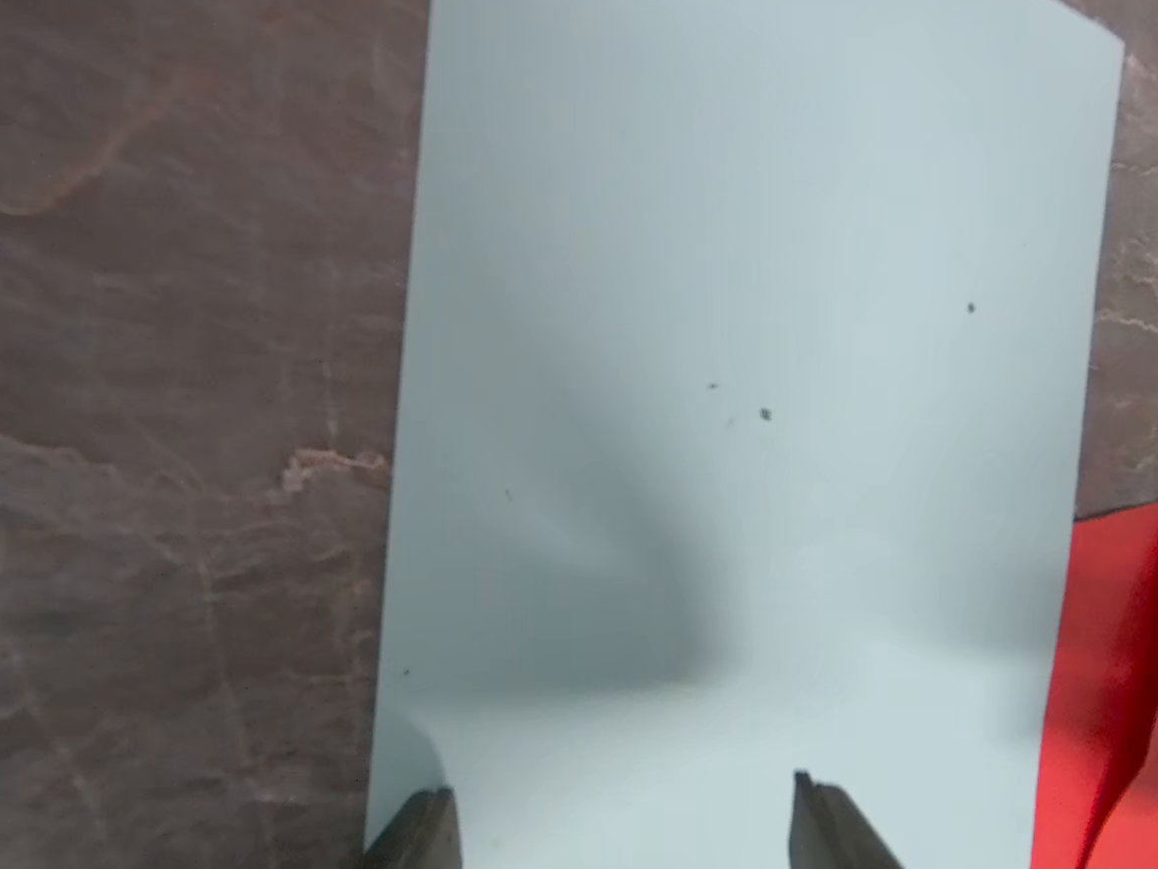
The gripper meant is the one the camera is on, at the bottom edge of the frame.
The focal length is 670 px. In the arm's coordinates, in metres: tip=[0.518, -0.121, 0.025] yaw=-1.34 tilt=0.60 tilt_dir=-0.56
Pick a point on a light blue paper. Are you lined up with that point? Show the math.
Light blue paper: pixel (731, 293)
Going straight down, the gripper lands at: (579, 794)
Error right in the image ≈ 0.027 m
Error up in the image ≈ 0.076 m
Image right, in the arm's axes = (cos(yaw), sin(yaw)) = (cos(-1.34), sin(-1.34)) = (0.229, -0.973)
Image up, in the arm's axes = (-sin(yaw), cos(yaw)) = (0.973, 0.229)
Move = error right × image right + error up × image up = 0.027 × (0.229, -0.973) + 0.076 × (0.973, 0.229) = (0.080, -0.009) m
New position = tip + move = (0.518, -0.121) + (0.080, -0.009) = (0.598, -0.130) m
Length of the move = √(0.080² + (-0.009)²) = 0.081 m
Lined up (within 0.02 m)? 0.081 ≥ 0.02, so no
